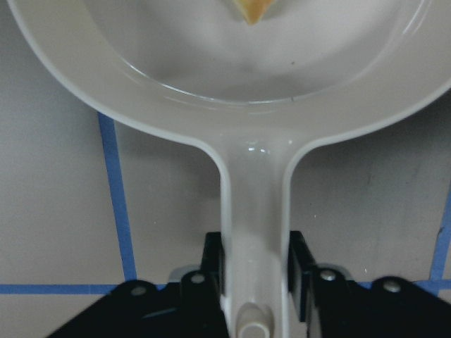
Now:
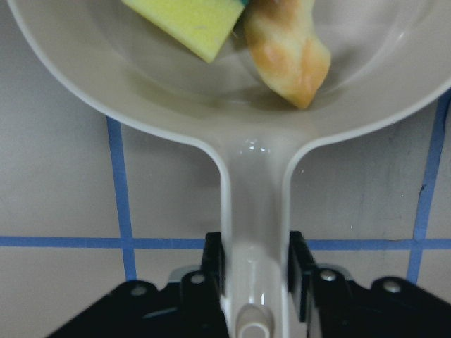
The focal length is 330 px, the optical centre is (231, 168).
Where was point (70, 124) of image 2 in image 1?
[69, 174]
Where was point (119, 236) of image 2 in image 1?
[124, 281]
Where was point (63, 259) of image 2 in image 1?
[67, 304]
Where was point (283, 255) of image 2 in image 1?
moved
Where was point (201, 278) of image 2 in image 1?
on the gripper
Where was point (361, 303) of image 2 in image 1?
on the gripper
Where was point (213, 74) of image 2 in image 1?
hidden
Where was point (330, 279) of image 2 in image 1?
on the gripper
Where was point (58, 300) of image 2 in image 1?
out of view
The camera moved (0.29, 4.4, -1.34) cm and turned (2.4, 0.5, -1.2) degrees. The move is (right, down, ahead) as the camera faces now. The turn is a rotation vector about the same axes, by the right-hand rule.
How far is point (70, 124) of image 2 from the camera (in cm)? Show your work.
In image 1: (69, 174)
Lens distortion: small
Without the rotation = (69, 174) rotated by (-2.4, -0.5, 1.2) degrees = (65, 184)
Shift in y = 184 - 124 = 60 px
Pixels from centre = 184 - 168 = 16 px
Depth = (focal length * move down - pixels from centre * move ahead) / shift = (330 * 4.4 - 16 * (-1.34)) / 60 = (1452 - (-21.44)) / 60 = 1473.44 / 60 = 24.6 cm
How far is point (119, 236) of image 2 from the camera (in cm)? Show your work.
In image 1: (124, 281)
Lens distortion: small
Without the rotation = (124, 281) rotated by (-2.4, -0.5, 1.2) degrees = (117, 295)
Shift in y = 295 - 236 = 59 px
Pixels from centre = 295 - 168 = 127 px
Depth = (focal length * move down - pixels from centre * move ahead) / shift = (330 * 4.4 - 127 * (-1.34)) / 59 = (1452 - (-170.18)) / 59 = 1622.18 / 59 = 27.5 cm
